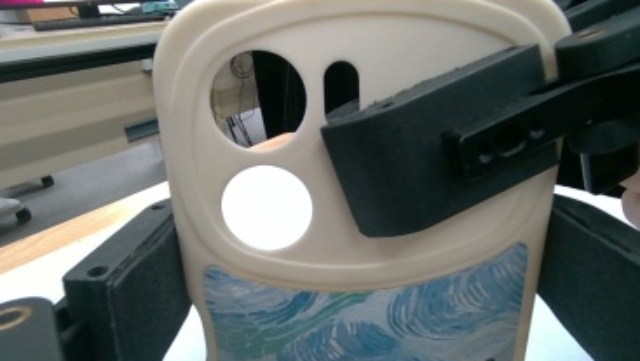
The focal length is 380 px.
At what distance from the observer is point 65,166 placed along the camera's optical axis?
132.1cm

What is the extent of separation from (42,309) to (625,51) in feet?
0.34

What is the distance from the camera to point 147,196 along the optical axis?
0.51 m

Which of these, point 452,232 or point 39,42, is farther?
point 39,42

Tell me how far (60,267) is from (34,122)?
1.12 m

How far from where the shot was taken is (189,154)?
70 mm

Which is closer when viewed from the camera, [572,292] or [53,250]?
[572,292]

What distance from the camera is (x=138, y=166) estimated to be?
2.06 m

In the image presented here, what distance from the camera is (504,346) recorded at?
0.08 m

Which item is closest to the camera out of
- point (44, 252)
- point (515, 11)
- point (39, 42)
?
point (515, 11)

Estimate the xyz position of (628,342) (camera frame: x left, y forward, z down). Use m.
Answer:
(-0.053, 0.063, 0.028)

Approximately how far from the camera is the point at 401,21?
0.212ft

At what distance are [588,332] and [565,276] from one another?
0.01m

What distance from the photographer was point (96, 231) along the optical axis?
1.428 ft

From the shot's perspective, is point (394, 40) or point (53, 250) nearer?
point (394, 40)

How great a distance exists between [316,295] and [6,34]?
1591mm

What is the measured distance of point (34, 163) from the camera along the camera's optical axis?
124.8cm

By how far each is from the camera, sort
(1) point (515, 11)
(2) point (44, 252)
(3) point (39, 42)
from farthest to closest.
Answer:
(3) point (39, 42), (2) point (44, 252), (1) point (515, 11)

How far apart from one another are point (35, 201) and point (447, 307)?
2153 millimetres

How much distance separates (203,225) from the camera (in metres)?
0.07

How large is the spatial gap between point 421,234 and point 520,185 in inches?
0.82

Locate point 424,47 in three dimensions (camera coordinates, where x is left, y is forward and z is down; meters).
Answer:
(-0.018, 0.065, -0.023)

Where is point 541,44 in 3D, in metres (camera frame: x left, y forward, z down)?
(-0.038, 0.065, -0.024)
